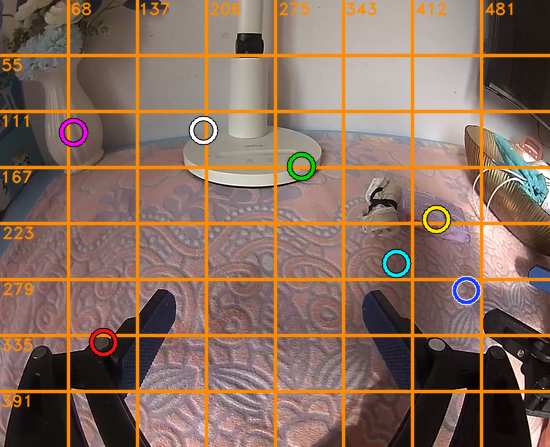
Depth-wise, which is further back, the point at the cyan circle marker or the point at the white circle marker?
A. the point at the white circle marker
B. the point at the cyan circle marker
A.
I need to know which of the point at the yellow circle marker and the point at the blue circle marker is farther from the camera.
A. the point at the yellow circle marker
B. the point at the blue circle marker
A.
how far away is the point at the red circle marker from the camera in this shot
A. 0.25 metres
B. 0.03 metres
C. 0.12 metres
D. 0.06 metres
D.
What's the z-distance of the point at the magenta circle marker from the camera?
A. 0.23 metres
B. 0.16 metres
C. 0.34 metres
A.
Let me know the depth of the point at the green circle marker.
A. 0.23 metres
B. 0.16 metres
A.
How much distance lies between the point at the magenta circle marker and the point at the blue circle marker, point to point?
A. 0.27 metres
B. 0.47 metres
B.
